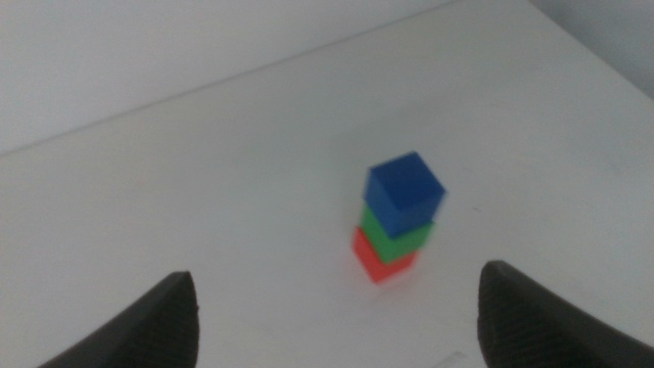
Give your best guess for how wide the blue cube at <405, 190> is. I need it in meters. Number only.
0.06

